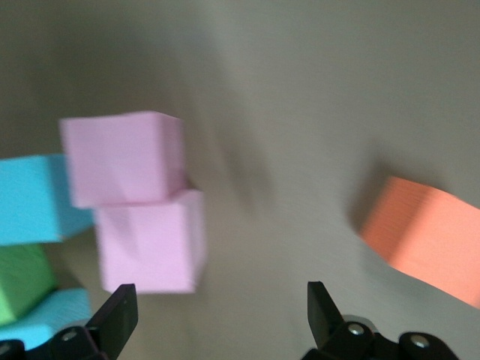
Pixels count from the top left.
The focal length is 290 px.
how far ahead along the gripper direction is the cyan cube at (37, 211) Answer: The cyan cube at (37, 211): 3.3 cm.
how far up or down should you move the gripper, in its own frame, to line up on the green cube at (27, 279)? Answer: For the arm to point straight at the green cube at (27, 279), its up/down shift in the gripper frame is 2.7 cm down.
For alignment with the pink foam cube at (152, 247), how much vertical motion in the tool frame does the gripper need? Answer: Jog 1.3 cm up.
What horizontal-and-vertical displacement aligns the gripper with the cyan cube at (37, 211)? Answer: The offset is 12.4 cm left and 3.6 cm up.
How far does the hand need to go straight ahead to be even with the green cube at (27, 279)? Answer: Around 6.6 cm to go.
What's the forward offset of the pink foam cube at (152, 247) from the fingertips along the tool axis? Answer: 2.8 cm in the pointing direction.
